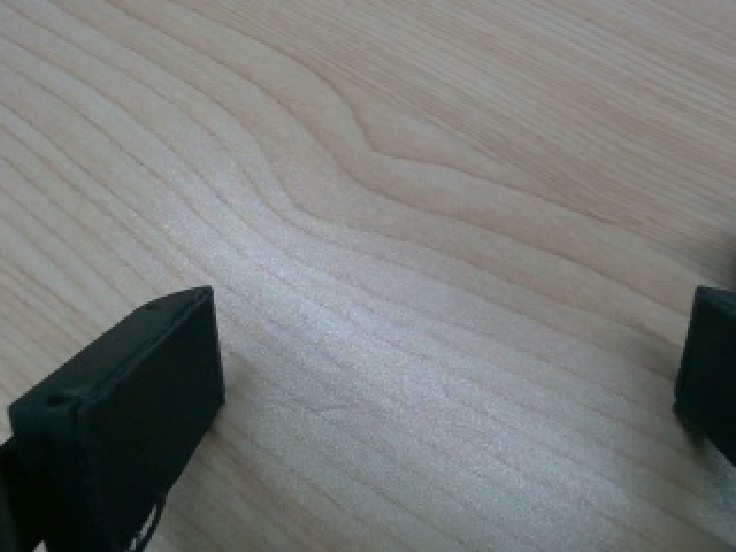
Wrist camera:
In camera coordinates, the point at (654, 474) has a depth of 0.09 m.
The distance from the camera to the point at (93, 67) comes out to 0.15 m.
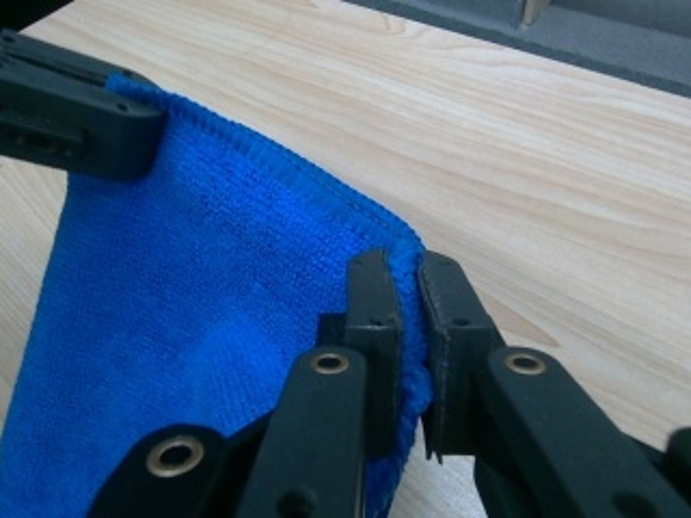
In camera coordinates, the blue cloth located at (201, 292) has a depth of 0.11 m.
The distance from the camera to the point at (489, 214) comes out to 0.24 m.
